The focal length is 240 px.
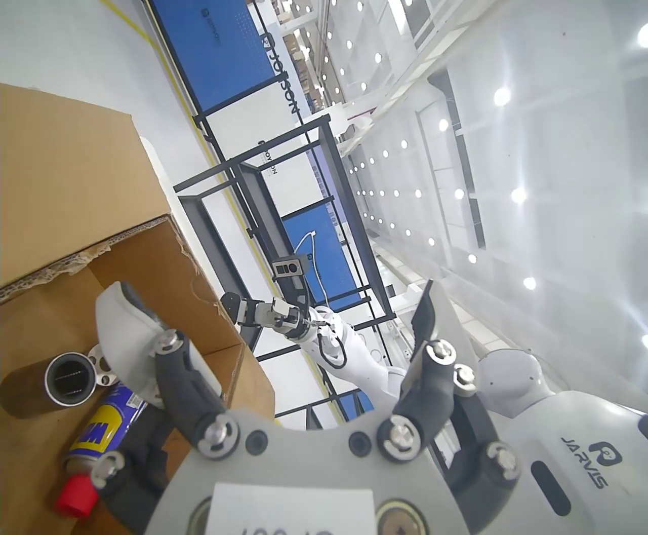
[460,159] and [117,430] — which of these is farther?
[460,159]

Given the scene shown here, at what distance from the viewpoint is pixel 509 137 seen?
3.531 m

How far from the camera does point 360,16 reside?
3879mm

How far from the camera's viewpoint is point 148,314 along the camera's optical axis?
8.5cm

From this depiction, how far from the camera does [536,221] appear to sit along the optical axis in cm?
373.6

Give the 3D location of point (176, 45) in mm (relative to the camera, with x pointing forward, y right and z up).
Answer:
(2436, -1437, 2449)

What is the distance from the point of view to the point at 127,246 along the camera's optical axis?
283 mm

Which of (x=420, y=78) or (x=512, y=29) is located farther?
(x=420, y=78)

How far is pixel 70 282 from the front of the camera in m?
0.263

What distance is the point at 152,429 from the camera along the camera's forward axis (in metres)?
0.077

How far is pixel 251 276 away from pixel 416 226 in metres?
4.584

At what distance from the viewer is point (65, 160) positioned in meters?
0.171

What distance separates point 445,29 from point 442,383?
4.892 m

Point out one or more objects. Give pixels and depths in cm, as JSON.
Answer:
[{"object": "cylinder", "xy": [66, 379], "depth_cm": 20.3}]

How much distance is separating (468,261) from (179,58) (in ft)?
19.065

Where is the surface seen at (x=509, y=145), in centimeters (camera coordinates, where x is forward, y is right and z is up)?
(359.1, 312.9, 197.6)

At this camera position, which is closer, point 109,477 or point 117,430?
point 109,477

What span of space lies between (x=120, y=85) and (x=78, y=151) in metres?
2.175
